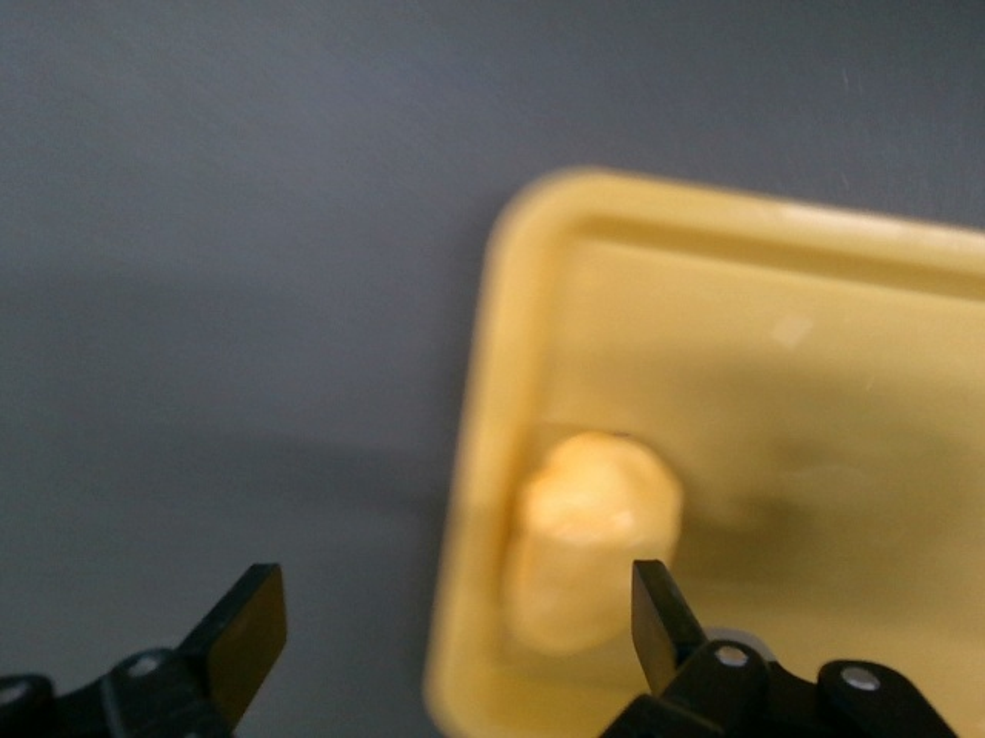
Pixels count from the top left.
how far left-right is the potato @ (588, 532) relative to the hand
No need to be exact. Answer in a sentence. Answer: Centering the tool tip on the potato @ (588, 532) calls for a sideways translation of 45 millimeters right.
